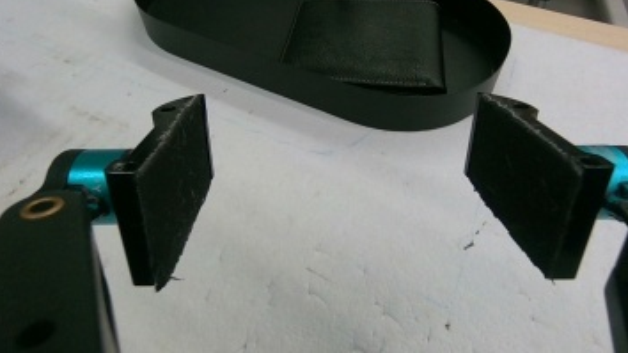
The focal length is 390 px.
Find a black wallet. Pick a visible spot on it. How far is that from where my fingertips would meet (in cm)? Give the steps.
Where the fingertips would meet: at (338, 162), depth ≈ 11.2 cm
Black wallet: at (362, 39), depth ≈ 27.5 cm
Ahead = object depth - fingertip depth = 27.5 - 11.2 = 16.3 cm
Right of the fingertips ≈ 3.0 cm
Down from the fingertips ≈ -7.8 cm
Straight-line distance = √(ahead² + right² + down²) = √(16.3² + 3.0² + (-7.8)²) = 18.3 cm
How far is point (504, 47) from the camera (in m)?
0.257
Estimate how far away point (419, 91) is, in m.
0.246
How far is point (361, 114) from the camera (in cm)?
23.7
